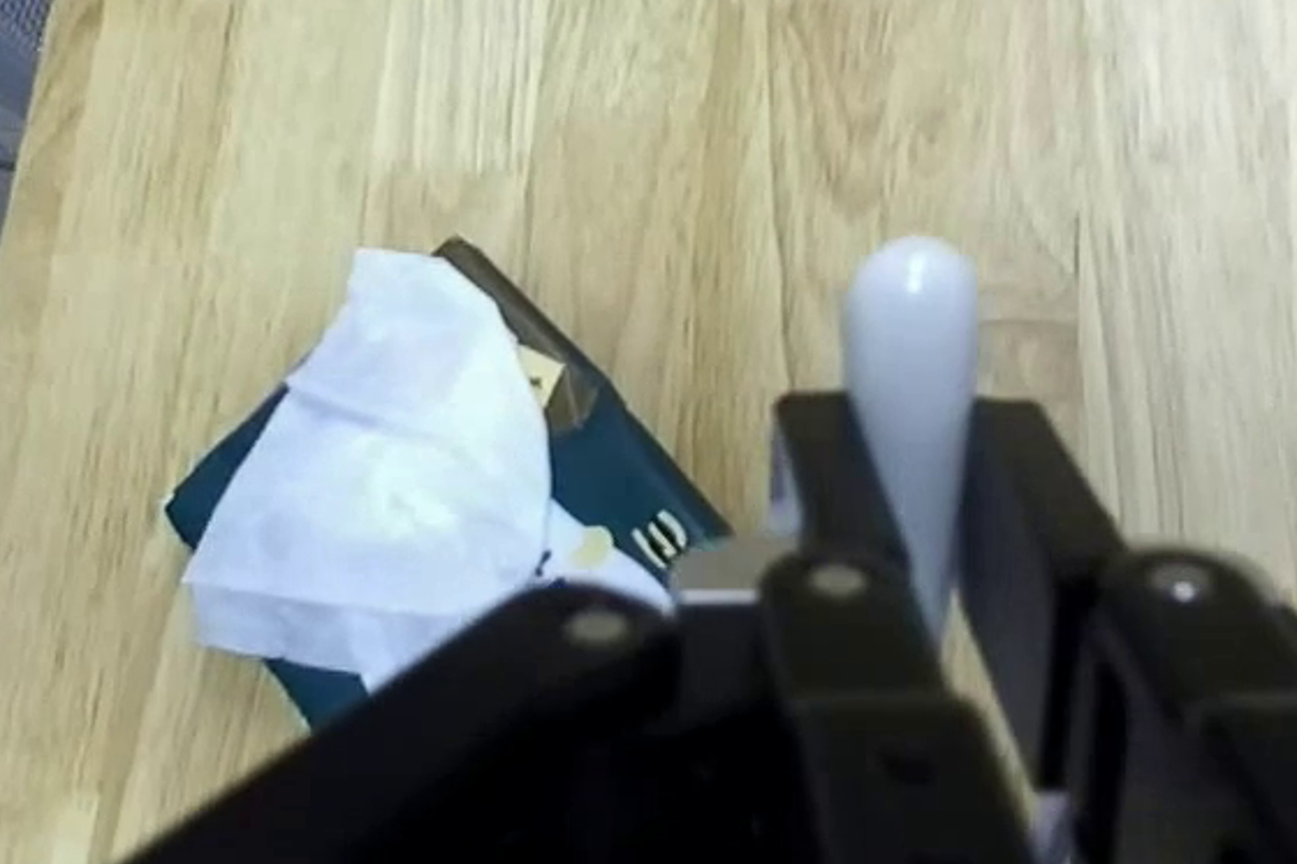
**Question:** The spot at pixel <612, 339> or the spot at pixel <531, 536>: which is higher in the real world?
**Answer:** The spot at pixel <531, 536>.

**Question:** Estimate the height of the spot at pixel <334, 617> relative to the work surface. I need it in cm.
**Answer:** Approx. 3.8 cm.

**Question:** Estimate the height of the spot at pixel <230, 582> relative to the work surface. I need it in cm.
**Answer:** Approx. 3.9 cm.

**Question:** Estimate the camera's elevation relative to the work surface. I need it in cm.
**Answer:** Approx. 42.6 cm.

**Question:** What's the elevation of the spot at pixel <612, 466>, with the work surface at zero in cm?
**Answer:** Approx. 2.5 cm.

